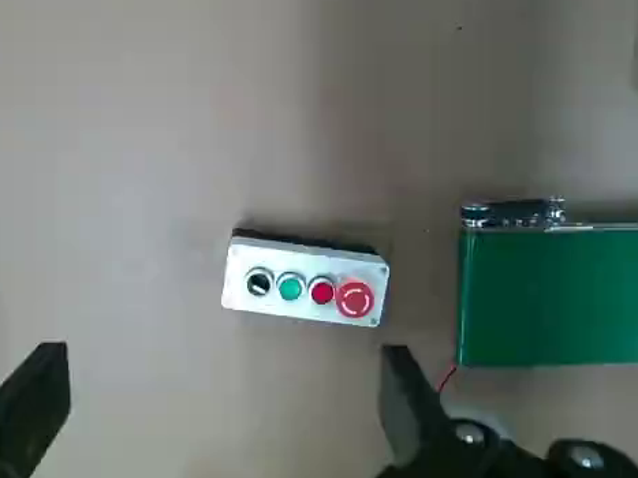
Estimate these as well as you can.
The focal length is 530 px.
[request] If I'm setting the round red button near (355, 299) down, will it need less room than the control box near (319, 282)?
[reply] yes
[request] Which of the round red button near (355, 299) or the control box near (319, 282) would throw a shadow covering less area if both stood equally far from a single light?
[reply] the round red button
